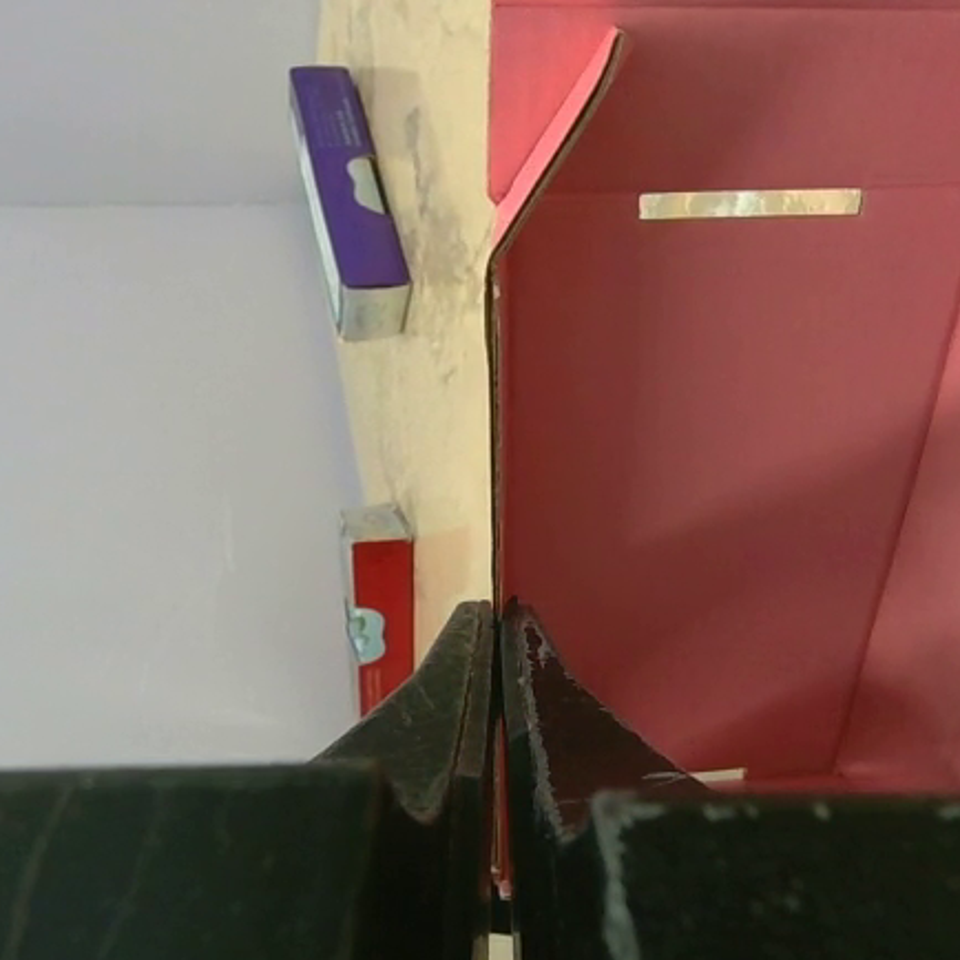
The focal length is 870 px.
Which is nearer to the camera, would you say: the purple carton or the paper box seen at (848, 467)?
the paper box
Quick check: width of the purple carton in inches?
around 1.7 inches
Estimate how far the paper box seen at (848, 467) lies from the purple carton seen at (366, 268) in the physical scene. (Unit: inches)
around 15.1 inches
